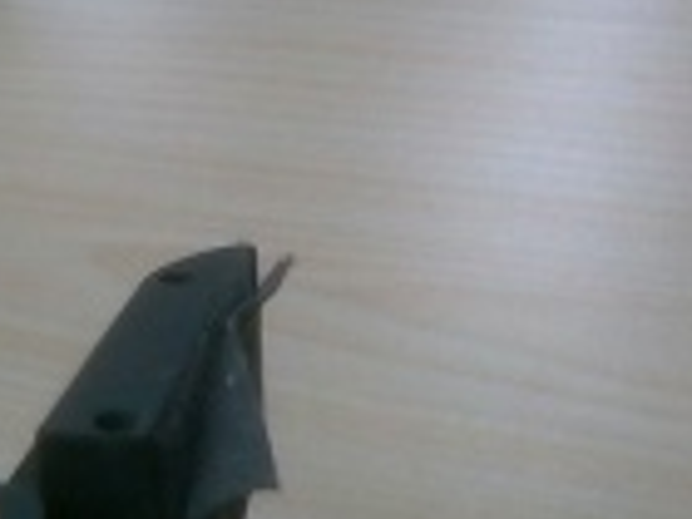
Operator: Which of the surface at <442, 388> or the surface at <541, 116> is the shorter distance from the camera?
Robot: the surface at <442, 388>
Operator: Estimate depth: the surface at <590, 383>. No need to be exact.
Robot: 18 centimeters
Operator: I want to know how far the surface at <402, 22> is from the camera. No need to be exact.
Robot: 29 centimeters
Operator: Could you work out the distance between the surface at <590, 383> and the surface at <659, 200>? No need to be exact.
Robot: 6 centimeters
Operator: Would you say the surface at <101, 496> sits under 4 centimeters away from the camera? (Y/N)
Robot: N
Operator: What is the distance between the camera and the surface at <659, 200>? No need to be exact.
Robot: 22 centimeters
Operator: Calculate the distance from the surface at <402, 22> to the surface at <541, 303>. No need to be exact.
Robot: 12 centimeters
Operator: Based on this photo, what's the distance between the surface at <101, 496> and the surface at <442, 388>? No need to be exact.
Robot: 12 centimeters
